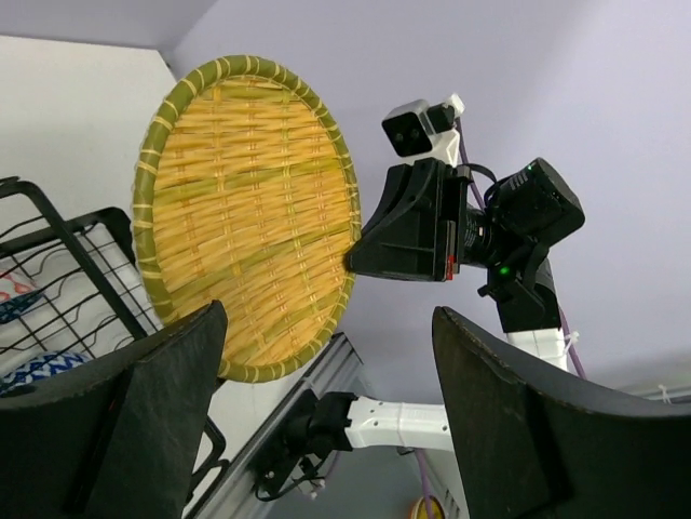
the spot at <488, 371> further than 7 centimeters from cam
Yes
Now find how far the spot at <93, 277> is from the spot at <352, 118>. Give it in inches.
Approximately 22.8 inches
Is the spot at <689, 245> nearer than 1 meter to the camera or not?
Yes
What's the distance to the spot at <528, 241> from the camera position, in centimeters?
Approximately 39.5 centimeters
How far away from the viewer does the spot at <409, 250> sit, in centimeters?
Approximately 33.4 centimeters
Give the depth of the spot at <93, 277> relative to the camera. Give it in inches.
Approximately 13.0 inches
